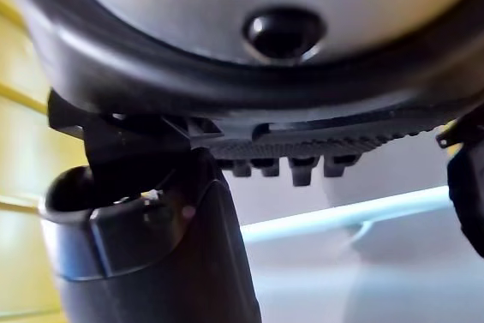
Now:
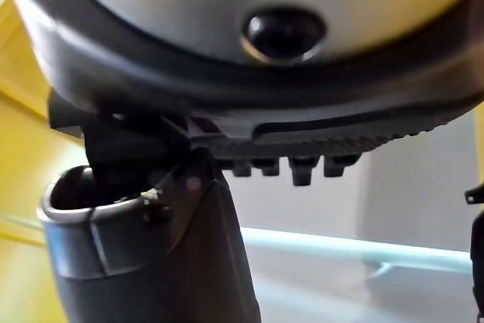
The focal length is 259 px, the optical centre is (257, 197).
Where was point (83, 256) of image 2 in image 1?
moved
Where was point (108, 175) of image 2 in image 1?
on the gripper
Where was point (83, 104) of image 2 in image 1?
on the gripper
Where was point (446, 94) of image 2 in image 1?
on the gripper
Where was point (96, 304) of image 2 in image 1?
on the gripper
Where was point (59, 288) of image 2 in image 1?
on the gripper
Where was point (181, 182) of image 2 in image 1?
on the gripper
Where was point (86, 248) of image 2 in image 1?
moved
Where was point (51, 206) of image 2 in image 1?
on the gripper
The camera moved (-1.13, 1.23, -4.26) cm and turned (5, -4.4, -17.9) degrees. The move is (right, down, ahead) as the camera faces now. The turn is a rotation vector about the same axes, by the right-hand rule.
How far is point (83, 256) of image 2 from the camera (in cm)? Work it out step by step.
Match in image 1: it moved, so can't triangulate
Depth ≈ 6.4 cm
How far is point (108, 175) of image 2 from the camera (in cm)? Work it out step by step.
Match in image 1: it moves with the camera, so can't triangulate
Depth ≈ 6.8 cm
